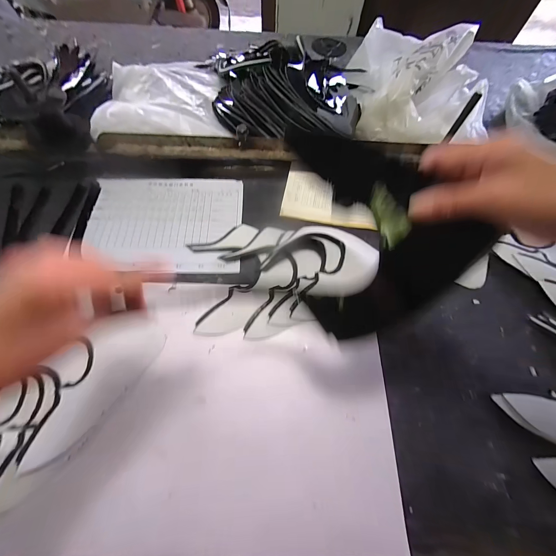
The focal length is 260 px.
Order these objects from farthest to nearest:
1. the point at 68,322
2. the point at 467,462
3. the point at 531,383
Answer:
the point at 531,383, the point at 467,462, the point at 68,322

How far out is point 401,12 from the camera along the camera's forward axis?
63.02 inches

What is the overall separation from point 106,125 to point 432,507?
73.2 centimetres

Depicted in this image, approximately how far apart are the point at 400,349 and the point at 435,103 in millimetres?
507

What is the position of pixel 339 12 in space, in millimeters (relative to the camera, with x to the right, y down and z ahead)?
(342, -1471, 1441)

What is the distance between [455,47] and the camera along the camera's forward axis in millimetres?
507

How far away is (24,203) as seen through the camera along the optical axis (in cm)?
48.1

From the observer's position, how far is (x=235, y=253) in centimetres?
44.7

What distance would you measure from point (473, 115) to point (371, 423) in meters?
0.573

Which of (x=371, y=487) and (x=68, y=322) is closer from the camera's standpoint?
(x=68, y=322)

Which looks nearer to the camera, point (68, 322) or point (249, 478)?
point (68, 322)

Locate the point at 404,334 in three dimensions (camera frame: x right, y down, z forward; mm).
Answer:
(182, 82, 374)

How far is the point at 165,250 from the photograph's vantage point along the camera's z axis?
44.5cm

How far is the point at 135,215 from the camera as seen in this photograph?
0.476m

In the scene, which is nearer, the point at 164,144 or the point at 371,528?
the point at 371,528

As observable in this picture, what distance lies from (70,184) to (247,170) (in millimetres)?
341

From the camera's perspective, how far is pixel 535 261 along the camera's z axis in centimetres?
43.0

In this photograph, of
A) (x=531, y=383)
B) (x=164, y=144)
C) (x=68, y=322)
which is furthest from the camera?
(x=164, y=144)

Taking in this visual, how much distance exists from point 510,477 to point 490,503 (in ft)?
0.134

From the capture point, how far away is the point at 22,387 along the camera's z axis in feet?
1.098

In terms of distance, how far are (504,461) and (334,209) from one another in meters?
0.376

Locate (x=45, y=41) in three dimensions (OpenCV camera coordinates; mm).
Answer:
(-694, -705, 776)

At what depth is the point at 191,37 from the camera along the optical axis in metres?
0.812
